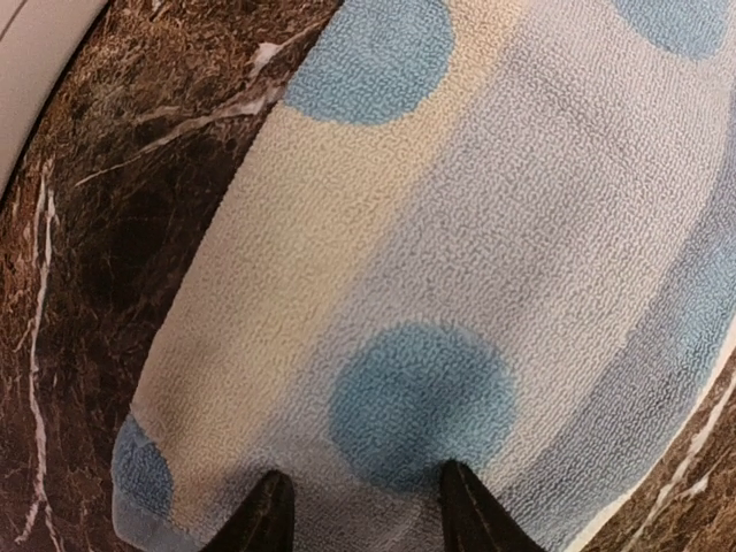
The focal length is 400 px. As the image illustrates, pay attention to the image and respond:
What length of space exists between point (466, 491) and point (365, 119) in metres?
0.089

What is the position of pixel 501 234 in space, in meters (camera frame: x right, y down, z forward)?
(0.033, -0.010, 0.086)

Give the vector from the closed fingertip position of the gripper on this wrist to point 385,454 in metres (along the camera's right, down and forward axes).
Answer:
(0.005, -0.009, 0.002)

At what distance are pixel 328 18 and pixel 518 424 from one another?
0.117 meters

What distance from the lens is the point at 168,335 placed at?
0.343ft

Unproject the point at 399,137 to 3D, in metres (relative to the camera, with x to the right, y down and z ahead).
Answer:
(0.010, -0.033, 0.089)

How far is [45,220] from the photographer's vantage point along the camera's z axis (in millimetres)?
113

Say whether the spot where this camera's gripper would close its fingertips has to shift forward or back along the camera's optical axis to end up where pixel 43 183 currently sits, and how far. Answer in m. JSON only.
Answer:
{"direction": "forward", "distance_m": 0.020}

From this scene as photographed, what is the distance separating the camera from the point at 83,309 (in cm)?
11.2

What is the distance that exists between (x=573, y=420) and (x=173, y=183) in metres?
0.126

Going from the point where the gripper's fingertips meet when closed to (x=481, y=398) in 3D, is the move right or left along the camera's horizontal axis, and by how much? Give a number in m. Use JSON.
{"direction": "right", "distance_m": 0.027}

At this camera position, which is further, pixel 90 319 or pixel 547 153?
pixel 90 319

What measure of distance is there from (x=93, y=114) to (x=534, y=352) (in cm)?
15.3

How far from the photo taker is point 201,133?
10.0 cm

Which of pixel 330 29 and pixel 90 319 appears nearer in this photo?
pixel 330 29

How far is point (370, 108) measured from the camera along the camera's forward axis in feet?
0.294

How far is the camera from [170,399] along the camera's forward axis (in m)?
0.106

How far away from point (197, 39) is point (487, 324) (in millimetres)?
115

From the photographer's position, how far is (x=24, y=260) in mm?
117

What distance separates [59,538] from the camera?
13.1 centimetres

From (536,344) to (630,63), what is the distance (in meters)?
0.079

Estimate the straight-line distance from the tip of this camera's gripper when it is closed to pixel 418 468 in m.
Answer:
0.014

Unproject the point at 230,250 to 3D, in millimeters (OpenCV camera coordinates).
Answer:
(-33, -7, 99)

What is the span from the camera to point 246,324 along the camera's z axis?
9.9cm
